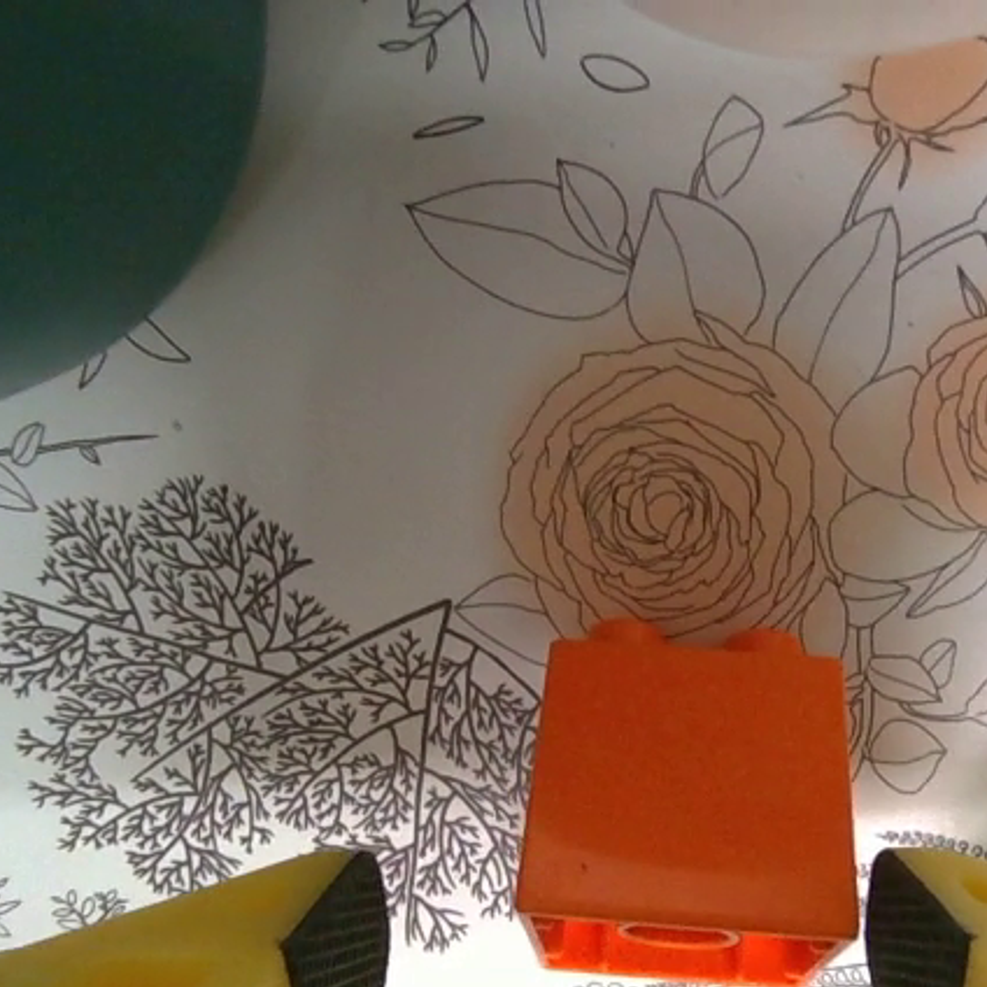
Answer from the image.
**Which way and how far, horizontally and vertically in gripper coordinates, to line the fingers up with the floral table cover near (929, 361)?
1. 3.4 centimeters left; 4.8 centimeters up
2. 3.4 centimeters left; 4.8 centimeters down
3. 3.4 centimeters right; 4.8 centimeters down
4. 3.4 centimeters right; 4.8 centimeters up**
4.

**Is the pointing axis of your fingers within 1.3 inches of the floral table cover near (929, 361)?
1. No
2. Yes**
1.

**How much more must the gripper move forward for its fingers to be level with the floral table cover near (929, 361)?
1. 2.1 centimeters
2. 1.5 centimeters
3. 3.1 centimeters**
3.

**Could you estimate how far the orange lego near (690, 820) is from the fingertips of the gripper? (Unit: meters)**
0.016 meters

